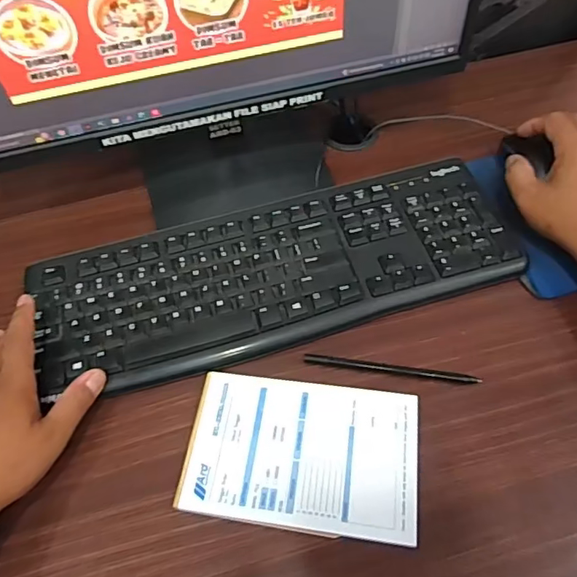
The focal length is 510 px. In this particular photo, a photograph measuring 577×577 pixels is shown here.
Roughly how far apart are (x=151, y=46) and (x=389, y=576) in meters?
0.437

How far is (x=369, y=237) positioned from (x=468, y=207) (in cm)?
10.0

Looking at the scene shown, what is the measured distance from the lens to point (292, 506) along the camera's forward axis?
353mm

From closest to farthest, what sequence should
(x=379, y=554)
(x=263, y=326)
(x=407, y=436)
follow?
(x=379, y=554), (x=407, y=436), (x=263, y=326)

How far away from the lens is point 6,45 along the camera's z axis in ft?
1.274

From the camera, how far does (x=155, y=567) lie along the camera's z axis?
345 millimetres

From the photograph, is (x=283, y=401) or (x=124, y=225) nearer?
(x=283, y=401)

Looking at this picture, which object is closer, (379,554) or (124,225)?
(379,554)

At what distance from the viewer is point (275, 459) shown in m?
0.372

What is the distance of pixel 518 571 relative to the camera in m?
0.324

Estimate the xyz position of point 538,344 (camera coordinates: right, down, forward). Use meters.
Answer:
(0.207, 0.046, 0.419)

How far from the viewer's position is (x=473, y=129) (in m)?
0.559

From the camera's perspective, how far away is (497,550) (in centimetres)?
33.2

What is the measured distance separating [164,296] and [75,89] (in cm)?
19.1

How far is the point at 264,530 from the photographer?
35.4cm

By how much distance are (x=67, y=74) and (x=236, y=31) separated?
0.145 metres

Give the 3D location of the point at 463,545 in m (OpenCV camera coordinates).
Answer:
(0.117, 0.171, 0.336)

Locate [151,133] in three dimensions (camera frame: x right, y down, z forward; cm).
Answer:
(-12.9, -14.7, 47.9)

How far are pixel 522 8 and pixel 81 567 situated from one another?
754mm

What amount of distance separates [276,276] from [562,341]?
0.246 metres

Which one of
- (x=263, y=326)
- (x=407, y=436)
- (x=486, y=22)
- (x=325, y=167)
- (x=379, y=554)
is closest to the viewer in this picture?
(x=379, y=554)

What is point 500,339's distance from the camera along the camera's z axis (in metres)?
0.421

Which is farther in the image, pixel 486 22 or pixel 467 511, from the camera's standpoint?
pixel 486 22
